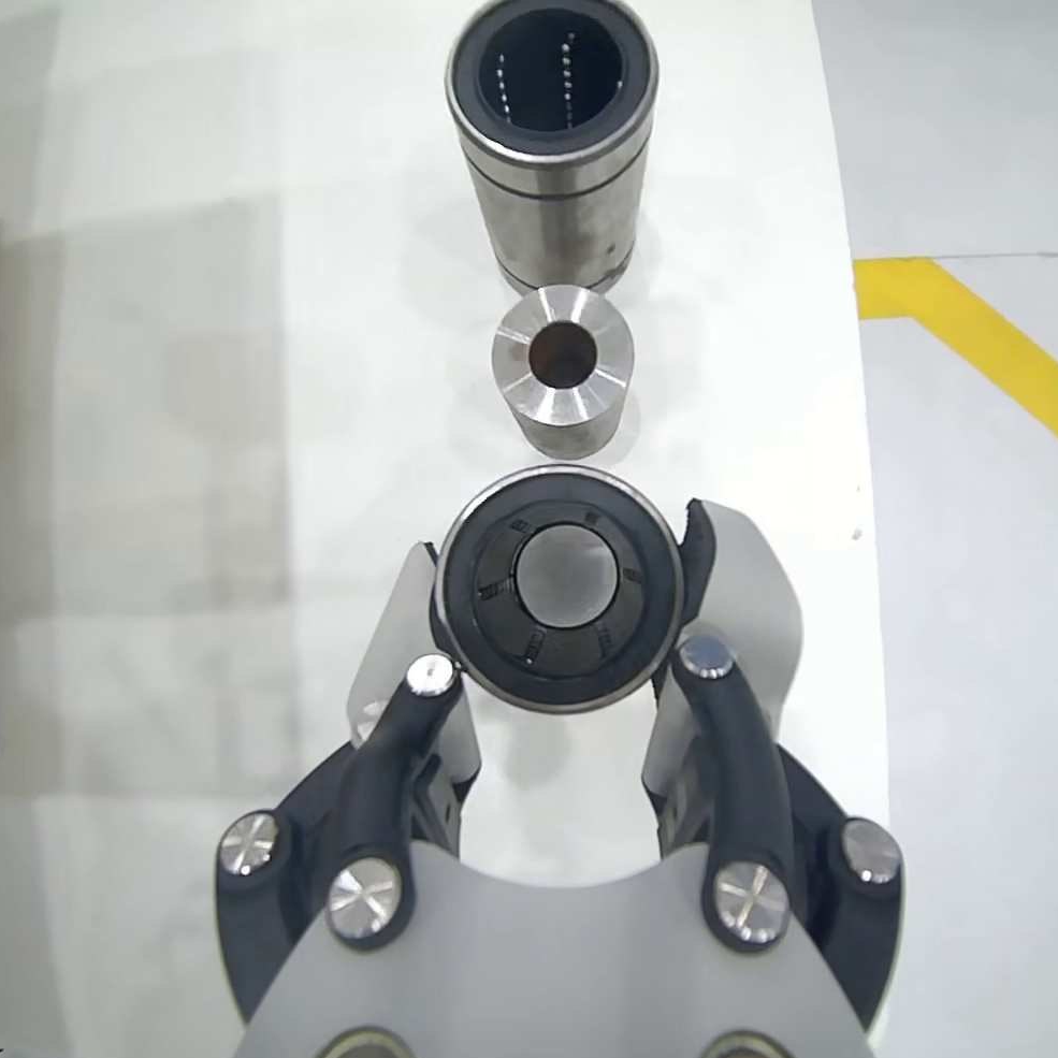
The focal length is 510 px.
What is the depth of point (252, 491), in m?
0.190
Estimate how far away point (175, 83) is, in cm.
19.4
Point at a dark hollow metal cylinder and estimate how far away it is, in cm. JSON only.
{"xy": [548, 84], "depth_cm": 13.6}
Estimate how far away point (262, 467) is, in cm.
19.0
